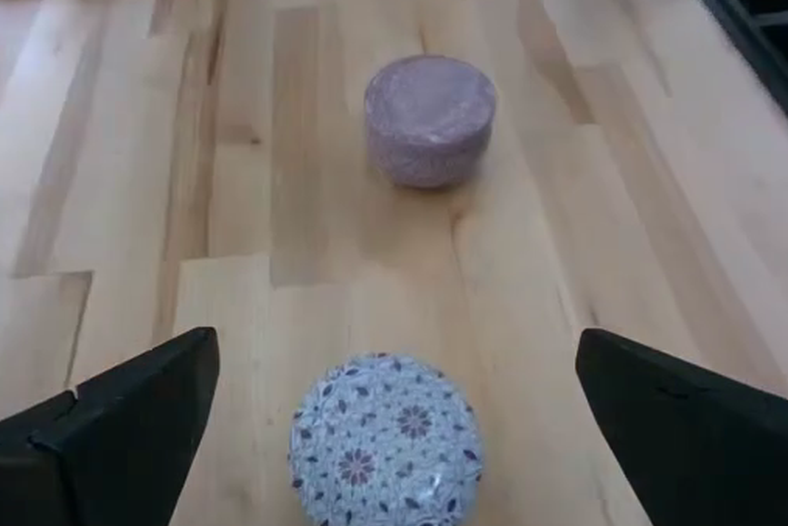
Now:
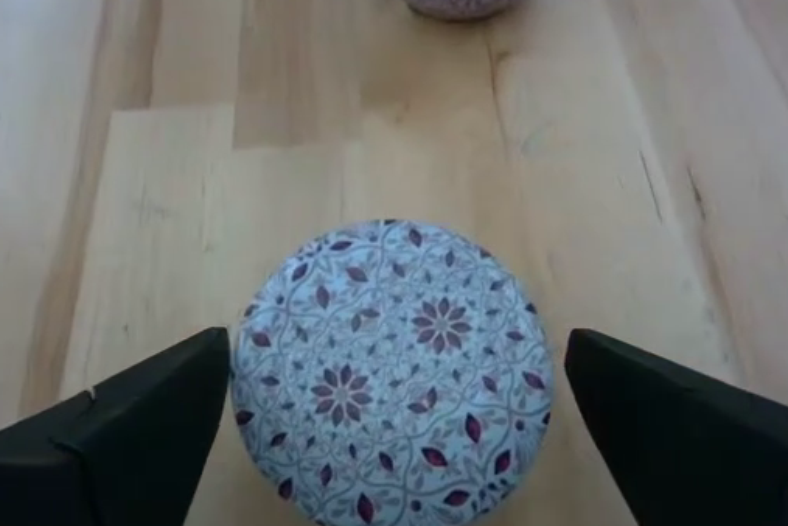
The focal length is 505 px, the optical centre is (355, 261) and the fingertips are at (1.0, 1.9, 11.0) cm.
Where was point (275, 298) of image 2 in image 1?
[313, 407]
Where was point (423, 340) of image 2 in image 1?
[403, 431]
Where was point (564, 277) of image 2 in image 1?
[503, 380]
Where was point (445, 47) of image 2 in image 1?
[417, 210]
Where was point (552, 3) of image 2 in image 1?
[493, 174]
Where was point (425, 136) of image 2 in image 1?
[406, 277]
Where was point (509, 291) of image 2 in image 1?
[455, 399]
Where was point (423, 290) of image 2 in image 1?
[402, 400]
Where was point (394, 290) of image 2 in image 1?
[385, 400]
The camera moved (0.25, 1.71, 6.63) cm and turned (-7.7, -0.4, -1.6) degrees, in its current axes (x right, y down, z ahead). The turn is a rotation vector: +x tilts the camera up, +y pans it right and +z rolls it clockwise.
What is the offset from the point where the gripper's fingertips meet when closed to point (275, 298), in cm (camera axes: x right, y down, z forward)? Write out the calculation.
Same point in image 1: (313, 407)
Lens distortion: small
With the camera's turn undone = (313, 407) rotated by (7.7, 0.4, 1.6) degrees = (315, 335)
Disparity in x = 315 - 275 = 40 px
Pixels from centre = 315 - 355 = -40 px
Depth = (focal length * move right - pixels from centre * move ahead) / disparity = (505 * 0.25 - (-40) * 6.63) / 40 = (126.25 - (-265.2)) / 40 = 391.45 / 40 = 9.8 cm
Right of the camera = (x - centre x) * depth / focal length = (275 - 355) * 9.8 / 505 = -1.6 cm
Down from the camera = (y - centre y) * depth / focal length = (298 - 261) * 9.8 / 505 = 0.7 cm
From the fingertips = (right, down, depth) - fingertips = (-1.6, 0.7, 9.8) - (1.0, 1.9, 11.0) = (-2.6, -1.2, -1.2) cm
Between the fingers? maybe
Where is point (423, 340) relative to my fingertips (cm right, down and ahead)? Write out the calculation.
Same point in image 1: (403, 431)
Lens distortion: small
With the camera's turn undone = (403, 431) rotated by (7.7, 0.4, 1.6) degrees = (401, 360)
Disparity in x = 401 - 423 = -22 px
Pixels from centre = 401 - 355 = 46 px
Depth = (focal length * move right - pixels from centre * move ahead) / disparity = (505 * 0.25 - 46 * 6.63) / (-22) = (126.25 - 304.98) / (-22) = -178.73 / (-22) = 8.1 cm
Right of the camera = (x - centre x) * depth / focal length = (423 - 355) * 8.1 / 505 = 1.1 cm
Down from the camera = (y - centre y) * depth / focal length = (340 - 261) * 8.1 / 505 = 1.3 cm
From the fingertips = (right, down, depth) - fingertips = (1.1, 1.3, 8.1) - (1.0, 1.9, 11.0) = (0.1, -0.6, -2.9) cm
Between the fingers? maybe
